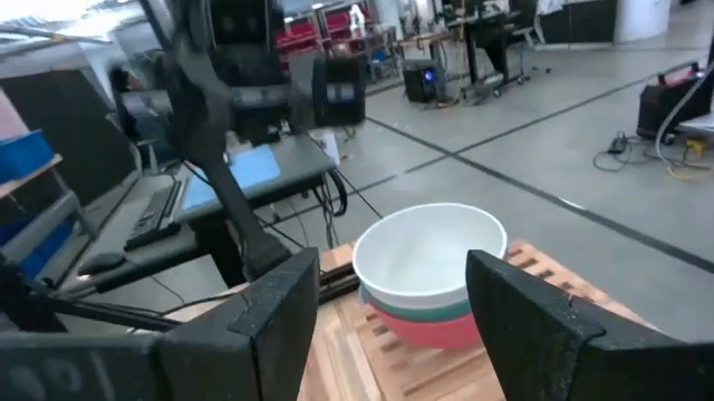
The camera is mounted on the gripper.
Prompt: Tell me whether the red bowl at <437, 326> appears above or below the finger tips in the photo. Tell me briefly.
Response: In the photo, the red bowl at <437, 326> is below the finger tips.

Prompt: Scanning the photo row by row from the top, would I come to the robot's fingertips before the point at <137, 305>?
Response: Yes.

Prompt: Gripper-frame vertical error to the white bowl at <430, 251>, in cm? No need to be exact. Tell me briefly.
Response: The gripper should go 15 cm down.

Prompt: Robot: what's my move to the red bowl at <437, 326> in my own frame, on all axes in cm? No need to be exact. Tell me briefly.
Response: Looks like 6 cm right, 16 cm down and 17 cm forward.

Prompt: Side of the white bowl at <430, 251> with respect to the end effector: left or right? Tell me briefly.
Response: Hmm, right.

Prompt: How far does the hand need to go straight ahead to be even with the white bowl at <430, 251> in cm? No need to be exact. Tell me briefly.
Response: Close to 28 cm.

